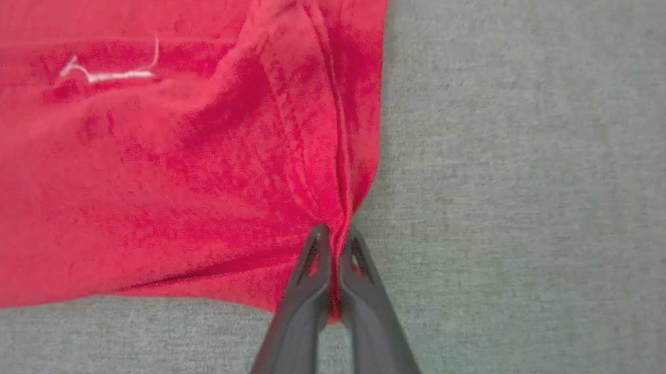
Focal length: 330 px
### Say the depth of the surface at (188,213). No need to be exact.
11 cm

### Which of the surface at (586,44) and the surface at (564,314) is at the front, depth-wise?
The surface at (564,314)

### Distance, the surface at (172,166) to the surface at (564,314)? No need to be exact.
14 cm

